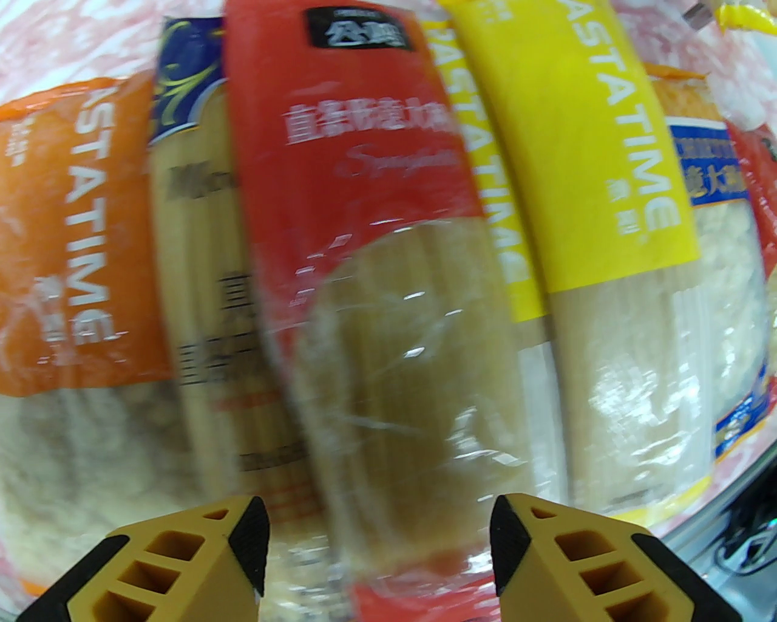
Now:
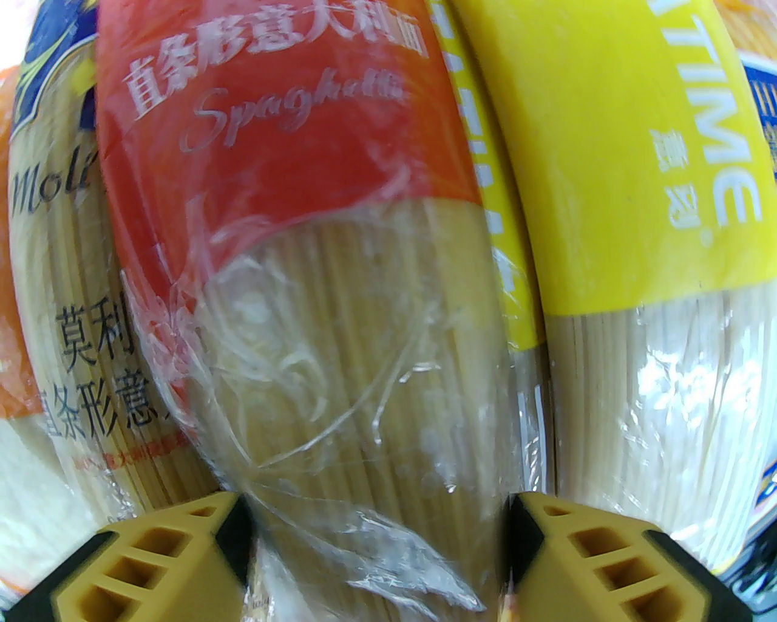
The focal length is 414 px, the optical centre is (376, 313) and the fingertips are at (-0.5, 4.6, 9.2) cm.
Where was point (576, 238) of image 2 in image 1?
[565, 243]
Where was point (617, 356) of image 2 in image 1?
[596, 314]
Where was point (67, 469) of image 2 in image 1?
[188, 409]
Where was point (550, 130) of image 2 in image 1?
[548, 180]
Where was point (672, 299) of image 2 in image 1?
[625, 276]
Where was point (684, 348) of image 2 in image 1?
[637, 307]
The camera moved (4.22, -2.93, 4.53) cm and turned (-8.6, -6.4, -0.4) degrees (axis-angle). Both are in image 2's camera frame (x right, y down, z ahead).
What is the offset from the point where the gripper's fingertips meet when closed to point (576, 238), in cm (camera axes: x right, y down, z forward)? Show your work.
Same point in image 1: (565, 243)
Lens distortion: small
Corrected for the turn = (565, 243) rotated by (8.6, 6.4, 0.4) degrees = (634, 172)
Disparity in y = 172 - 238 = -66 px
Pixels from centre = 172 - 313 = -141 px
Depth = (focal length * move down - pixels from centre * move ahead) / disparity = (414 * (-2.93) - (-141) * 4.53) / (-66) = (-1213.02 - (-638.73)) / (-66) = -574.29 / (-66) = 8.7 cm
Right of the camera ≈ 4.7 cm
Down from the camera ≈ -1.8 cm
Offset = (right, down, depth) - fingertips = (4.7, -1.8, 8.7) - (-0.5, 4.6, 9.2) = (5.2, -6.4, -0.5) cm
Would closing now pinch that exact spot? no
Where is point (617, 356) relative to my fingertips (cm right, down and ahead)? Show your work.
Same point in image 1: (596, 314)
Lens distortion: small
Corrected for the turn = (596, 314) rotated by (8.6, 6.4, 0.4) degrees = (663, 251)
Disparity in y = 251 - 356 = -105 px
Pixels from centre = 251 - 313 = -62 px
Depth = (focal length * move down - pixels from centre * move ahead) / disparity = (414 * (-2.93) - (-62) * 4.53) / (-105) = (-1213.02 - (-280.86)) / (-105) = -932.16 / (-105) = 8.9 cm
Right of the camera ≈ 6.0 cm
Down from the camera ≈ 1.1 cm
Offset = (right, down, depth) - fingertips = (6.0, 1.1, 8.9) - (-0.5, 4.6, 9.2) = (6.5, -3.5, -0.3) cm
Would closing now pinch that exact spot? no
